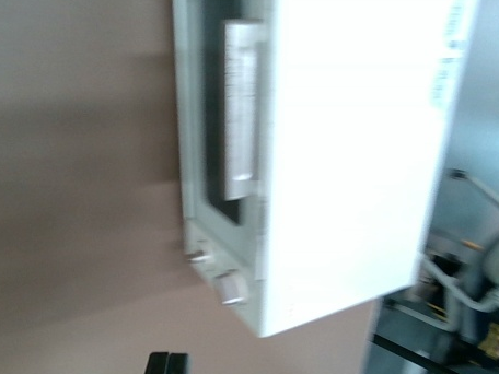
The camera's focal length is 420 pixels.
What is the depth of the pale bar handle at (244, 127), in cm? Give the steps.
Actual size: about 13.1 cm
Endpoints: (244, 20), (244, 197)
Size in the image = 197 - 20 = 177 px
Distance = focal length * actual size / size in the image = 420 * 13.1 / 177 = 31.1 cm
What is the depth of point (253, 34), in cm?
29.6
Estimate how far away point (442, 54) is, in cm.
36.1
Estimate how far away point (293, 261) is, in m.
0.380
